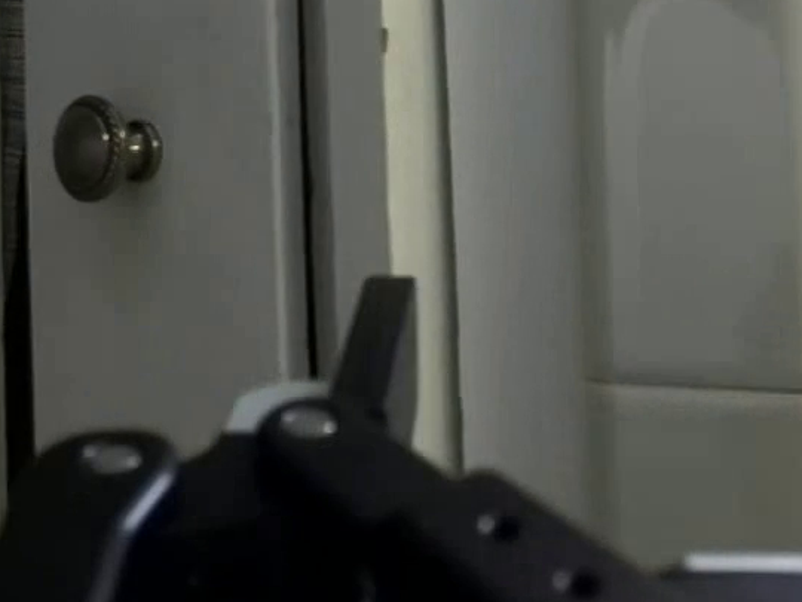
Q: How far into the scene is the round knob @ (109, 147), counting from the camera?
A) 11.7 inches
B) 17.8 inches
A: A) 11.7 inches
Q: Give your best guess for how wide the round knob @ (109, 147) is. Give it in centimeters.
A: 2.8 centimeters
